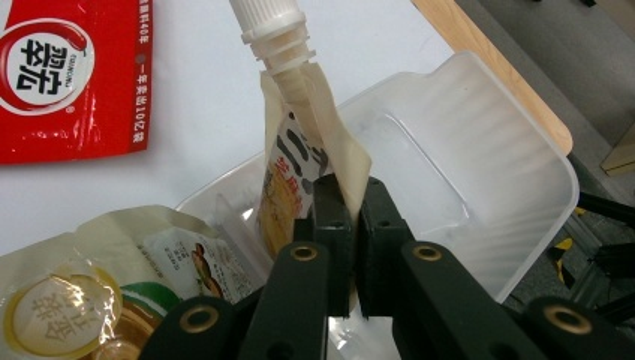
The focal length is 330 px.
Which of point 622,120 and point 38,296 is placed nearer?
point 38,296

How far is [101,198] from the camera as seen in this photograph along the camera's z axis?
0.22 metres

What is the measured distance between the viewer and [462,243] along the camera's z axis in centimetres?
27.4

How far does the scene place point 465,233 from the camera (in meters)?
0.28

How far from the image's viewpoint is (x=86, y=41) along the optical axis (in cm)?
24.3

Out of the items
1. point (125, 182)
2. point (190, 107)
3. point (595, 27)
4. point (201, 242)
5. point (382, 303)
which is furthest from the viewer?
point (595, 27)

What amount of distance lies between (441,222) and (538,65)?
56.96 inches

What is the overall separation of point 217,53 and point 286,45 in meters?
0.22

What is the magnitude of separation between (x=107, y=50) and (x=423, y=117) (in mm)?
256

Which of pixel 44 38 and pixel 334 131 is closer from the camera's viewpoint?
pixel 334 131

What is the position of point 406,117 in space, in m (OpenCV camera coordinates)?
(0.082, -0.057, 0.293)

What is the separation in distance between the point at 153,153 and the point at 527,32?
168.7 cm

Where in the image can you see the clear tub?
[479,186]

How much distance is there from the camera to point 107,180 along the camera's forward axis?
22.0 centimetres

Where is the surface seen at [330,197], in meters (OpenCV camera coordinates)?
(0.004, 0.005, 0.093)

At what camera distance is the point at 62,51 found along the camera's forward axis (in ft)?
0.78

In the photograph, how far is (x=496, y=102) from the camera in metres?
0.23

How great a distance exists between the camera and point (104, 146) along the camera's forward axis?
0.21m
